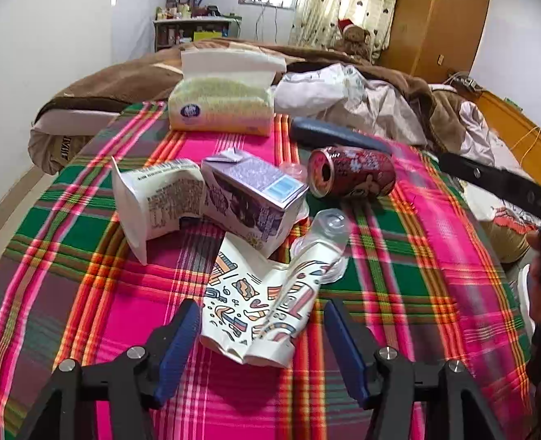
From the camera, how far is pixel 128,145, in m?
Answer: 0.264
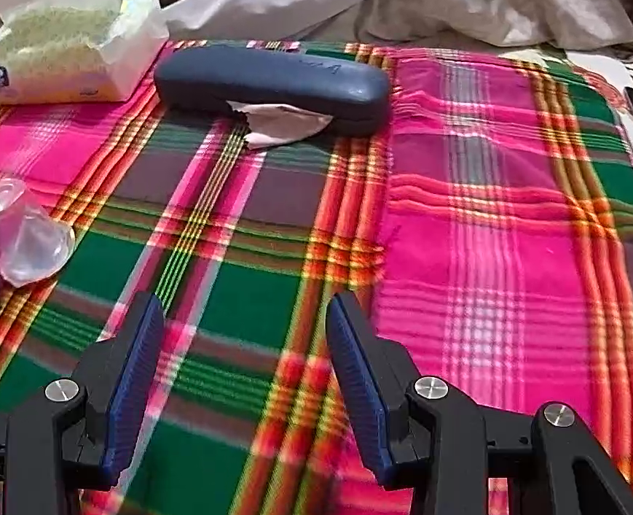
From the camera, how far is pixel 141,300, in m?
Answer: 0.105
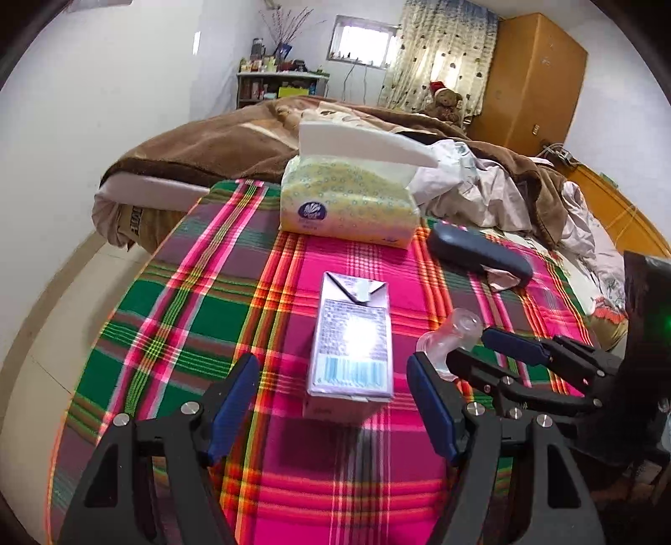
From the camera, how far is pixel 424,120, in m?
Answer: 1.087
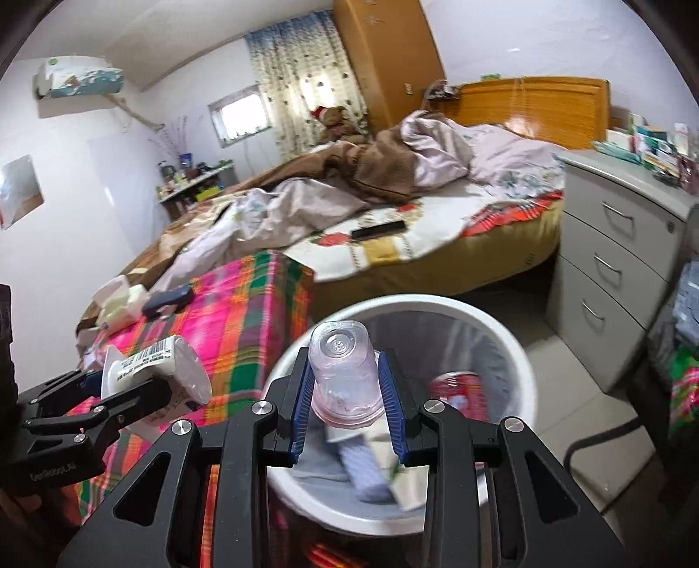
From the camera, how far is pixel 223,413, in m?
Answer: 0.236
